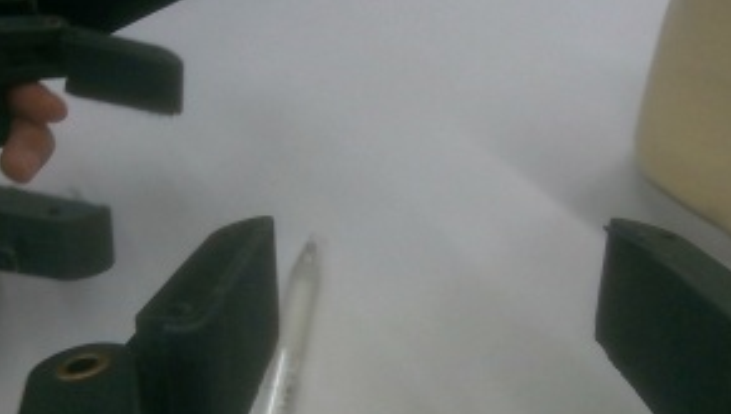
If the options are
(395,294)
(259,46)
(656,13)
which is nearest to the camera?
(395,294)

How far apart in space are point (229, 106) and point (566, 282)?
0.20 m

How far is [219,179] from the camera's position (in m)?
0.27

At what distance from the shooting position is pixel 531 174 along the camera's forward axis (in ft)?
0.79

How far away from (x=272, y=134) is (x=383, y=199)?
7.7cm

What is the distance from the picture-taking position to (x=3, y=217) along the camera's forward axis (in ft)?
0.45

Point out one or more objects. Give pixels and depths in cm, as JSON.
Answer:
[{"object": "pen", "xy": [277, 392], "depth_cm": 19.4}]

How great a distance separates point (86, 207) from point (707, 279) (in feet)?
0.45

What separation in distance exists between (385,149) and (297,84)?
7.6 cm

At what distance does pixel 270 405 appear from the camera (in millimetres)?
191

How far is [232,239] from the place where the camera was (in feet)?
0.29

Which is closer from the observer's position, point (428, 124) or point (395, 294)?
point (395, 294)

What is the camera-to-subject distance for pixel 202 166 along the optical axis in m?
0.28

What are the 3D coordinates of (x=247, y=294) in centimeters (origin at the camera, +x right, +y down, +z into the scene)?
(-1.7, 1.3, 8.1)

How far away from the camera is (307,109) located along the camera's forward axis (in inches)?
11.63

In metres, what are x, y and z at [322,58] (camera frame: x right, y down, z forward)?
(-0.024, -0.086, 0.321)

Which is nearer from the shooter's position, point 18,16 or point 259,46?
point 18,16

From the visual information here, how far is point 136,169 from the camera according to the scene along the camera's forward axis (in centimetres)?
29.0
